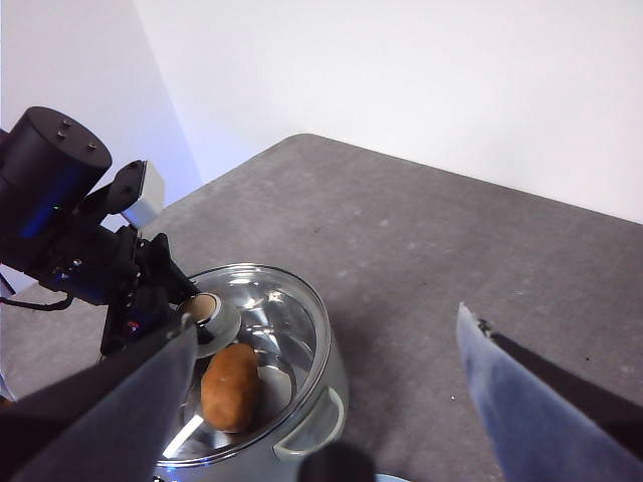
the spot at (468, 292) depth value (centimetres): 64.0
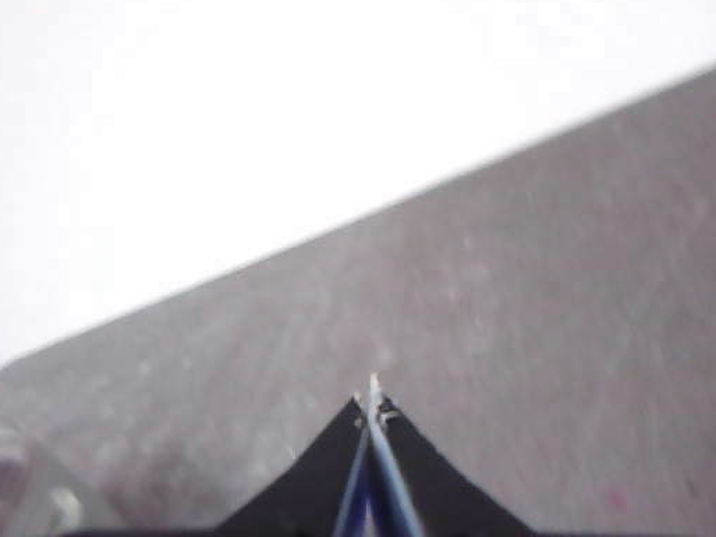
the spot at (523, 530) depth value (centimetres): 7.9
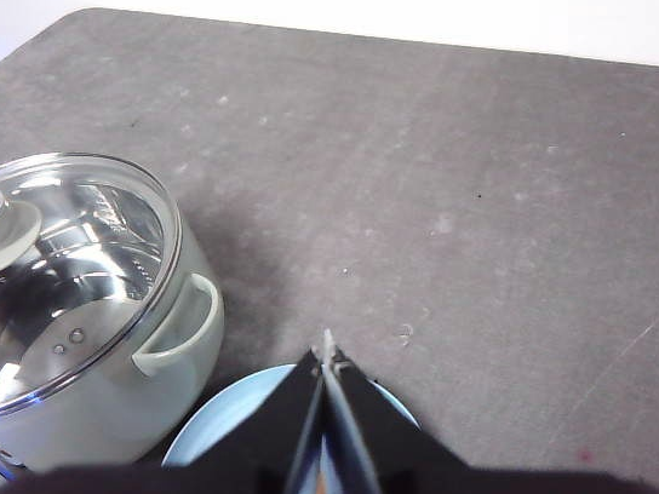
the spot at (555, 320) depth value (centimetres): 46.0
